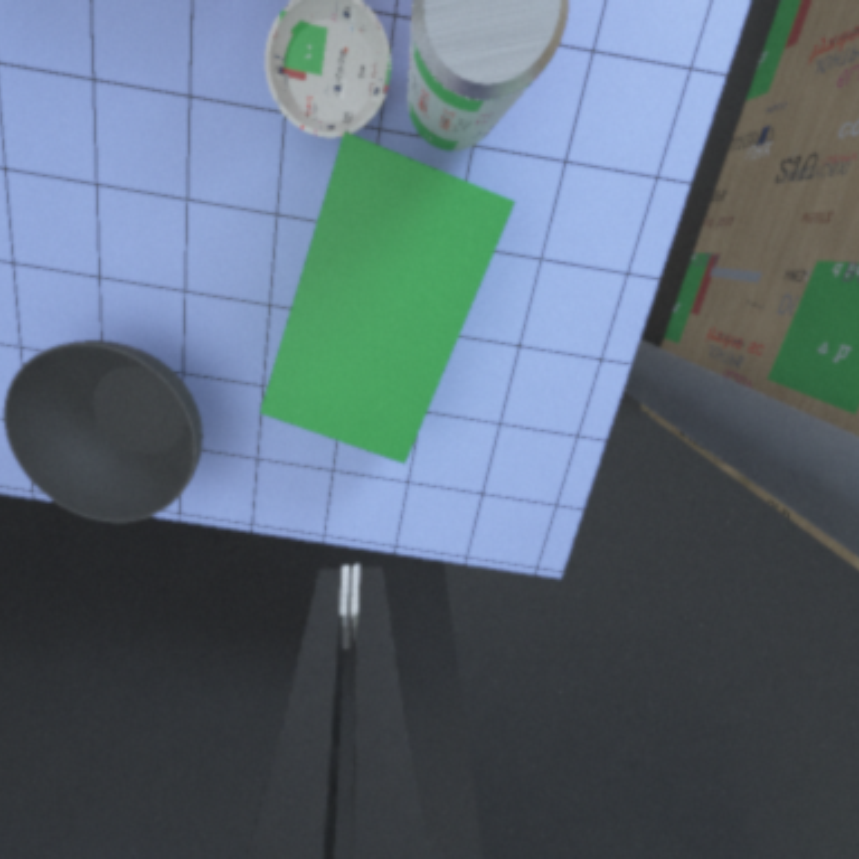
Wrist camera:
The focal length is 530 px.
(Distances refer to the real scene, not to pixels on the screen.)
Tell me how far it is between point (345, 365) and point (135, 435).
177 millimeters
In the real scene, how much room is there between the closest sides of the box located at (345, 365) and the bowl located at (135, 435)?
42 millimeters
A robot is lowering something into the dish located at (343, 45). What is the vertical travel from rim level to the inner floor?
12 millimeters
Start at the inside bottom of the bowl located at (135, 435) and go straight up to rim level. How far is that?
51 millimeters
